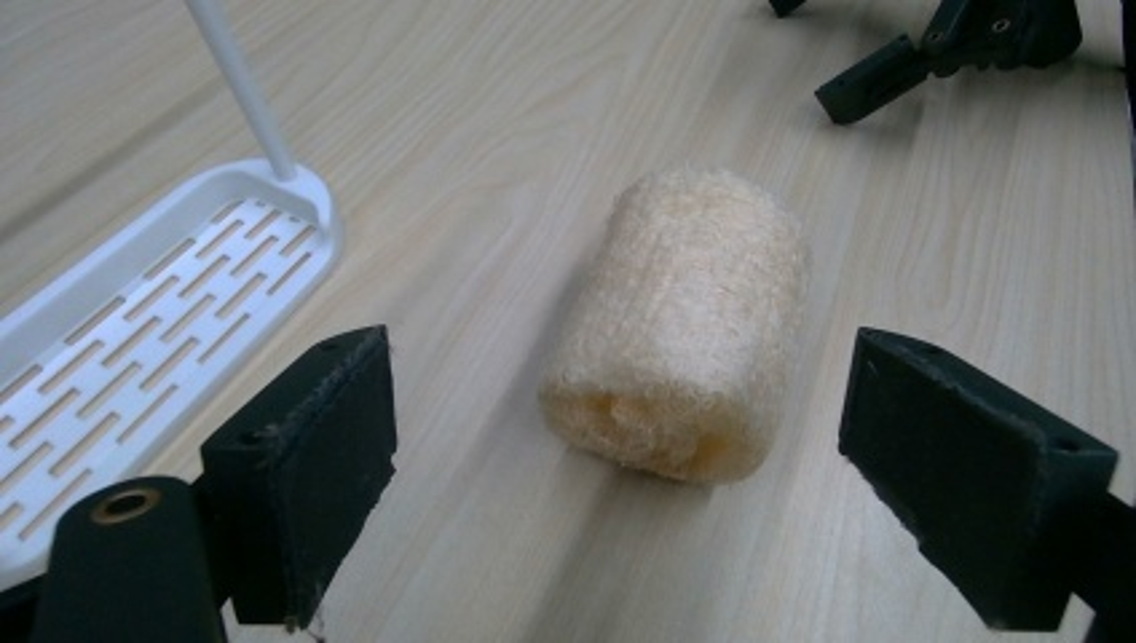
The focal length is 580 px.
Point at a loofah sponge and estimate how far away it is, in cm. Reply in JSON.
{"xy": [668, 368], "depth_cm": 12.6}
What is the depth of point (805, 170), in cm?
25.5
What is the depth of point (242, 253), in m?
0.218
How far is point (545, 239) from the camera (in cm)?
22.9
